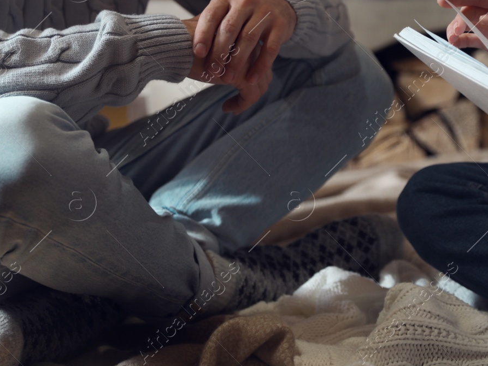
**Is the spot at pixel (x=107, y=270) more remote from the camera than the spot at pixel (x=347, y=122)?
a: Yes b: No**
b

**What's the distance to the patterned knit sock at pixel (x=305, y=260) from the camera position?
a: 236.6 centimetres b: 116.5 centimetres**
b

**How far does the spot at pixel (x=347, y=122) sit from the patterned knit sock at pixel (x=305, y=260)?
a: 4.9 centimetres b: 8.2 centimetres c: 14.0 centimetres**
c

**Let me check the distance from the spot at pixel (x=107, y=270) to the spot at pixel (x=178, y=177).
a: 3.4 centimetres b: 5.8 centimetres c: 9.8 centimetres d: 16.7 centimetres**
d

**Is the spot at pixel (x=178, y=177) at less than 200 centimetres from the camera?
a: Yes b: No**
a

